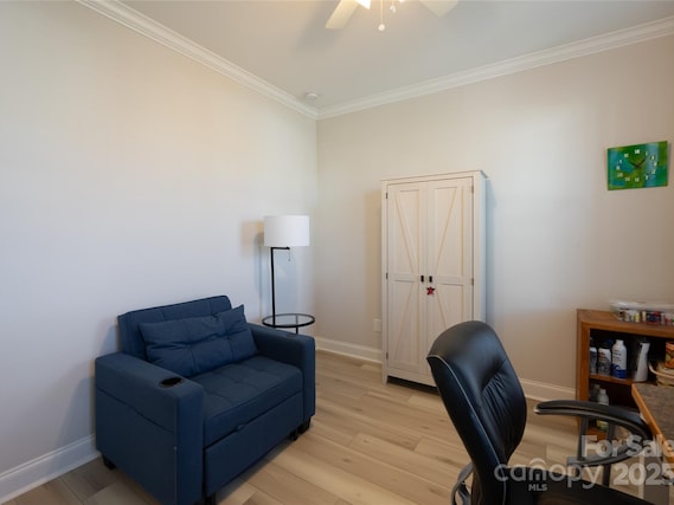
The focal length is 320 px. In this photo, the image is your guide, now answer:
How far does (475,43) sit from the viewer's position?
2.47 meters

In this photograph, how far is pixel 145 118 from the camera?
2.16m

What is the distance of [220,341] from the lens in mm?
2191

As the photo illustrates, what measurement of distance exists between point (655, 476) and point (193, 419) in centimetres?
186

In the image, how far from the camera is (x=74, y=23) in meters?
1.82

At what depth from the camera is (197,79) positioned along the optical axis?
249 centimetres

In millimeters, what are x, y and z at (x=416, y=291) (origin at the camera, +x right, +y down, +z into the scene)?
(693, 345, 2869)

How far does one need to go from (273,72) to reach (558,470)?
3.51 meters

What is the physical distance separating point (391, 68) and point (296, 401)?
2779 millimetres

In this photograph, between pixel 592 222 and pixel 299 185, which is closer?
pixel 592 222

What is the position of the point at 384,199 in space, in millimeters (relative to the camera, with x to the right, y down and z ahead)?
(427, -489, 2969)

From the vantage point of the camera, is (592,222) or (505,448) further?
(592,222)

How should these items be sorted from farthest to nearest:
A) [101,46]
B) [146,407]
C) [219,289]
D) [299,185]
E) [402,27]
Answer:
[299,185] → [219,289] → [402,27] → [101,46] → [146,407]

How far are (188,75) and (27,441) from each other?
8.39 ft

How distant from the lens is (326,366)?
3385 millimetres

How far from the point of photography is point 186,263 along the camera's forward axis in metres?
2.43

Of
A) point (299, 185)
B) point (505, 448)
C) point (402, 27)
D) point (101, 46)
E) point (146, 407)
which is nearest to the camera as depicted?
point (505, 448)

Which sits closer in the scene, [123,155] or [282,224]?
[123,155]

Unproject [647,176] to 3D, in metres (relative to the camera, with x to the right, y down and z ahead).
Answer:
(2.17, -0.53, 2.35)

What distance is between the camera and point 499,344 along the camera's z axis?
1.31 metres

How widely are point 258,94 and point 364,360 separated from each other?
2.93m

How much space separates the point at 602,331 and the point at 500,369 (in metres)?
1.76

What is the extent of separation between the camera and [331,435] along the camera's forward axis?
7.23 feet
